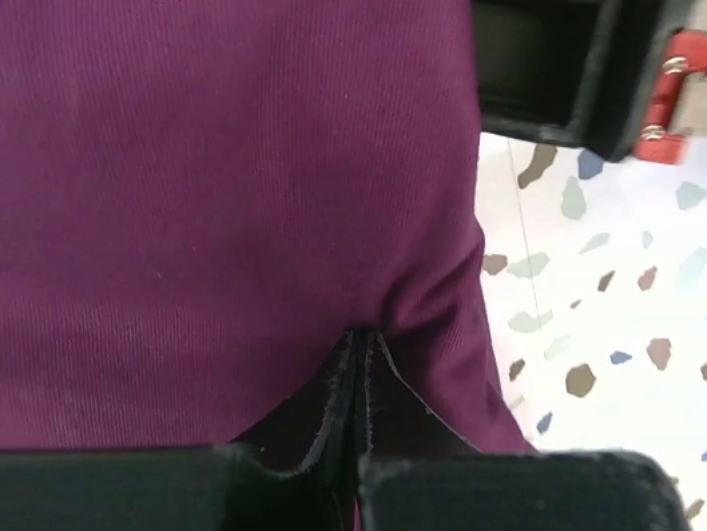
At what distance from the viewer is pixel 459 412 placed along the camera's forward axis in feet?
0.52

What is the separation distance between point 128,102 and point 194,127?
0.01m

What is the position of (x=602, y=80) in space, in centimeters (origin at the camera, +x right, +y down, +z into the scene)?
(4.1, -3.0, 8.2)

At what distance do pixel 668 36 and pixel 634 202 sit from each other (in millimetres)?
132

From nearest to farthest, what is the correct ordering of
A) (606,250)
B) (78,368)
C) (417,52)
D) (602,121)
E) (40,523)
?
1. (40,523)
2. (602,121)
3. (417,52)
4. (78,368)
5. (606,250)

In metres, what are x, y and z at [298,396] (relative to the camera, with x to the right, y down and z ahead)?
(-0.010, 0.024, 0.098)

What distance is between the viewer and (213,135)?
12.9 centimetres

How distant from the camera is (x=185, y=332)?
0.15 metres

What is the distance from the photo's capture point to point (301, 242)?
140 mm

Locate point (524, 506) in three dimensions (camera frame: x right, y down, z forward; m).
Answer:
(0.010, 0.015, 0.031)

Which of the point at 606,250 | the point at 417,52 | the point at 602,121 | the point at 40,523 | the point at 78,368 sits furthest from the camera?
the point at 606,250

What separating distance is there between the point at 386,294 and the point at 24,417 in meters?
0.11

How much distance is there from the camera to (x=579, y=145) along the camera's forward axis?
0.09 m

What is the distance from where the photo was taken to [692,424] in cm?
25.0

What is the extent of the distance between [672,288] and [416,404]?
172mm

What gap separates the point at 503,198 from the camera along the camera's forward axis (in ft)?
0.58

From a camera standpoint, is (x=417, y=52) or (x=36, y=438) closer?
(x=417, y=52)

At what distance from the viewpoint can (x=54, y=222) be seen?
0.14 m

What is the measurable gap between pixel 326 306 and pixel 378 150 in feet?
0.16

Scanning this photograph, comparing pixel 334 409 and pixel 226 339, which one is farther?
pixel 226 339

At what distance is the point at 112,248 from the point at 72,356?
0.114 feet

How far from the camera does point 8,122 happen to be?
127 mm
